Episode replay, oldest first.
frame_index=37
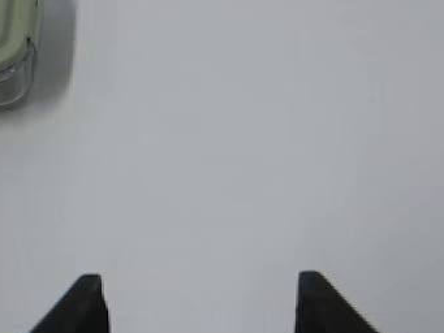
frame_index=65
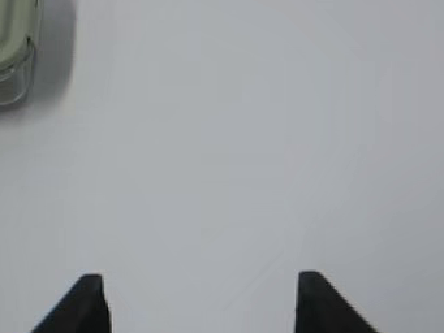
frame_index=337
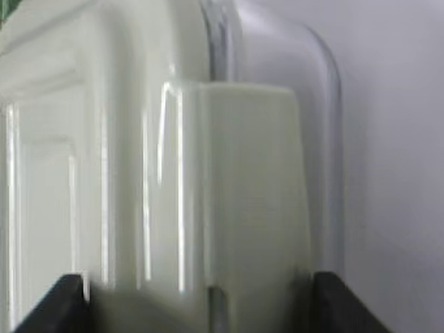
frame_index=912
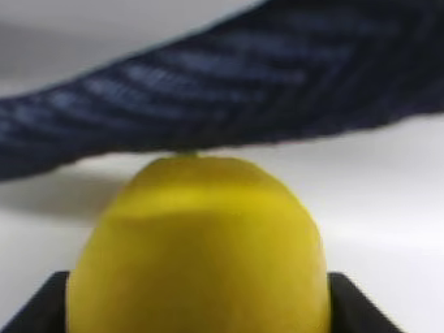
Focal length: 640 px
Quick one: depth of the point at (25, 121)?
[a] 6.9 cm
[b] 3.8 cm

[a]

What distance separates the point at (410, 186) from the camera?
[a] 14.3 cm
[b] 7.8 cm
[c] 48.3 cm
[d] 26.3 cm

[a]

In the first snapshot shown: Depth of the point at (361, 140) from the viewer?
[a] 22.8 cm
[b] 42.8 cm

[b]

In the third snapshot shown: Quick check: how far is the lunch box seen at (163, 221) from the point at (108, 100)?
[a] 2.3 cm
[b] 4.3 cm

[a]

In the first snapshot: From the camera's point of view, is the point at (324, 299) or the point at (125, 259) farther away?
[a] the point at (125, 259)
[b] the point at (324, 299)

[a]

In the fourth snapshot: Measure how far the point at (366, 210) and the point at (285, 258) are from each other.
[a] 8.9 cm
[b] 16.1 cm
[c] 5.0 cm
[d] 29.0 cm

[c]

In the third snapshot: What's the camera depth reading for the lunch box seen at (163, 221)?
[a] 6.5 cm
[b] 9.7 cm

[b]

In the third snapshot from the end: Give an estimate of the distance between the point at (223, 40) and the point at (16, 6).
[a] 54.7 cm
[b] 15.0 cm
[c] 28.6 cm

[b]

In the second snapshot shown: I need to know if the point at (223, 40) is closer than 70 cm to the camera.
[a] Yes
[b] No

[a]

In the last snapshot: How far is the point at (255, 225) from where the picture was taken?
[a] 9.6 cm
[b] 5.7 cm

[a]

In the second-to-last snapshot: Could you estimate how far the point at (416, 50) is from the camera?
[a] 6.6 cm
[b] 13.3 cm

[b]

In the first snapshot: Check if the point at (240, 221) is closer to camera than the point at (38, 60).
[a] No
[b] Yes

[b]

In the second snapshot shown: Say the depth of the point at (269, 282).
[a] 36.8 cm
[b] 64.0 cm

[a]

